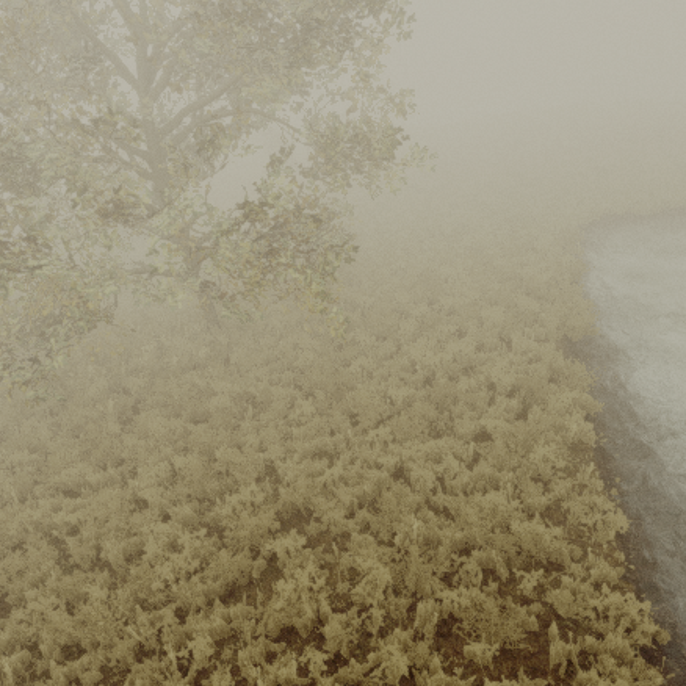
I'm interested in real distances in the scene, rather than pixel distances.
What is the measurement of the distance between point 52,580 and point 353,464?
478 centimetres

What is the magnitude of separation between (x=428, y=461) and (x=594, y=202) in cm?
1579

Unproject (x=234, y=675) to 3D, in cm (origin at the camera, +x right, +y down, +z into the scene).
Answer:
(-128, 394, 630)

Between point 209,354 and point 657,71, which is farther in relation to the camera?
point 657,71

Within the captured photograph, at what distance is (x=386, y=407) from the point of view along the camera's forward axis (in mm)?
10073

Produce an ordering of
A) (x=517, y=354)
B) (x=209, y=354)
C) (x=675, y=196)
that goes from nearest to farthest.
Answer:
(x=517, y=354)
(x=209, y=354)
(x=675, y=196)

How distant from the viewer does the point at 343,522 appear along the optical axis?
7.65 meters

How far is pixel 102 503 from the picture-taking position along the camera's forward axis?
8.89 m

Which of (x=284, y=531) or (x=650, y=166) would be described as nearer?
(x=284, y=531)

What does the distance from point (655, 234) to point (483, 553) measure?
14.6 m

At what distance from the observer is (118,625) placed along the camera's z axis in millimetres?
6961

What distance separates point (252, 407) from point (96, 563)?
4060mm

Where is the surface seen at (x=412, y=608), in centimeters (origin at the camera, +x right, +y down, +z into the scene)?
(90, 337, 663)

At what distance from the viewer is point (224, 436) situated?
987cm

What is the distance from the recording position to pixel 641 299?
13.0 m

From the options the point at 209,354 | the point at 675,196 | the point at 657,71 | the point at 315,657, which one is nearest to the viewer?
the point at 315,657

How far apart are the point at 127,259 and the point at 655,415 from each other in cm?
2042

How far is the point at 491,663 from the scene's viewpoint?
577cm

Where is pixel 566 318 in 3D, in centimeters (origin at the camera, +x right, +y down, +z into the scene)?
(535, -61, 1182)

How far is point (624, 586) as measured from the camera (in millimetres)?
6399

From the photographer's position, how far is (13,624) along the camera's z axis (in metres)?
7.12

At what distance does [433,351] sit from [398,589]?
5710mm

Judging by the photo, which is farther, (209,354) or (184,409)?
(209,354)
